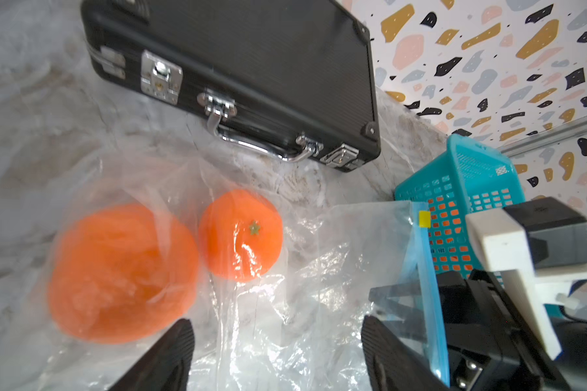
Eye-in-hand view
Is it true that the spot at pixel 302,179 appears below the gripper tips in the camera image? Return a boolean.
False
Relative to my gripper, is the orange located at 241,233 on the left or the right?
left
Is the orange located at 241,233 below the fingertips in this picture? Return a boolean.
False
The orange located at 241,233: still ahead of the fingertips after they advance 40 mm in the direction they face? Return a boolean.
True
